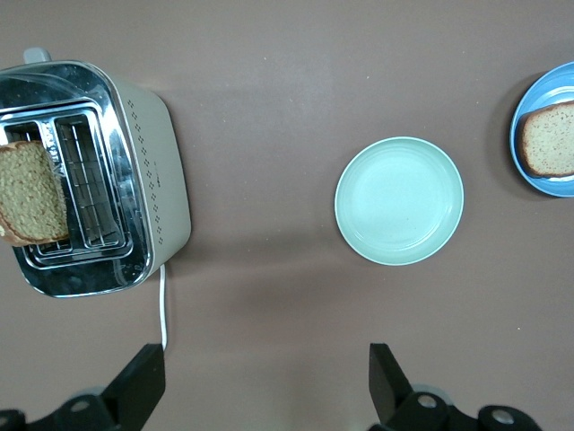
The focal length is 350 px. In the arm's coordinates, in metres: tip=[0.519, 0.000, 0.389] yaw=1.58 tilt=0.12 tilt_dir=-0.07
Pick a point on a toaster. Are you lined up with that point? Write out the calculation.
Toaster: pixel (91, 175)
Spot straight below the gripper: (286, 207)
Error right in the image ~ -0.221 m
Error up in the image ~ 0.066 m
Image right, in the arm's axes = (cos(yaw), sin(yaw)) = (cos(1.58), sin(1.58)) = (-0.009, 1.000)
Image up, in the arm's axes = (-sin(yaw), cos(yaw)) = (-1.000, -0.009)
Move = error right * image right + error up * image up = -0.221 * (-0.009, 1.000) + 0.066 * (-1.000, -0.009) = (-0.064, -0.222) m
Goal = tip + move = (0.519, 0.000) + (-0.064, -0.222) = (0.455, -0.222) m
Distance to move = sqrt((-0.064)**2 + (-0.222)**2) = 0.231 m
Lined up (within 0.02 m)? 0.231 >= 0.02, so no
